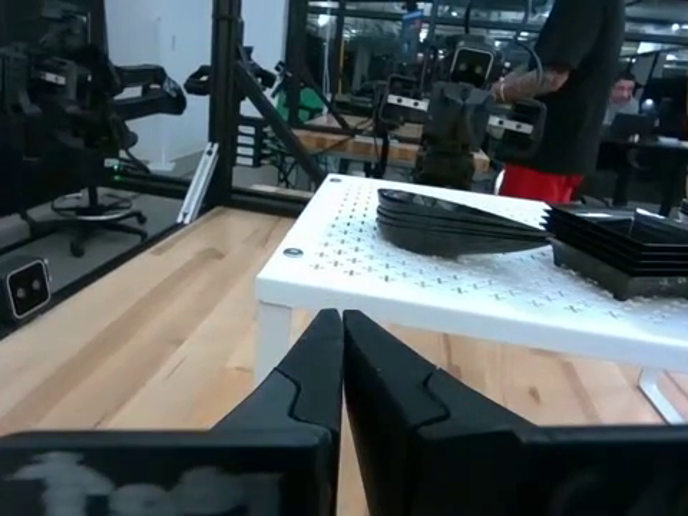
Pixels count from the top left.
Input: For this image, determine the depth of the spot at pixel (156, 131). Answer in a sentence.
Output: The camera's distance to the spot at pixel (156, 131) comes out to 157.2 inches.
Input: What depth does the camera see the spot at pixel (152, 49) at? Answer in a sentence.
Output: The camera's distance to the spot at pixel (152, 49) comes out to 138.4 inches.
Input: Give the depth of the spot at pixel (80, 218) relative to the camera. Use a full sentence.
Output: Judging by eye, the spot at pixel (80, 218) is 101.4 inches from the camera.
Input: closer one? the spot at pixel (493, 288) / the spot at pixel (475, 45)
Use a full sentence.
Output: From the camera's viewpoint, the closer of the spot at pixel (493, 288) and the spot at pixel (475, 45) is the spot at pixel (493, 288).
